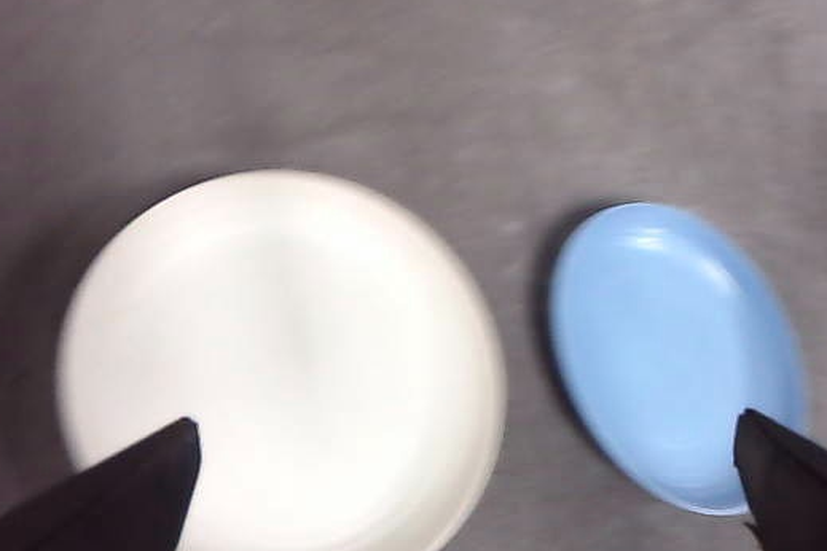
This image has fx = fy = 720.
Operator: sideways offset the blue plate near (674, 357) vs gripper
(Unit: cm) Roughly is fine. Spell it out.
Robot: Right: thirteen centimetres
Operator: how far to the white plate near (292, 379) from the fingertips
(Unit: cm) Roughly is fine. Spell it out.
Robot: Twenty-five centimetres
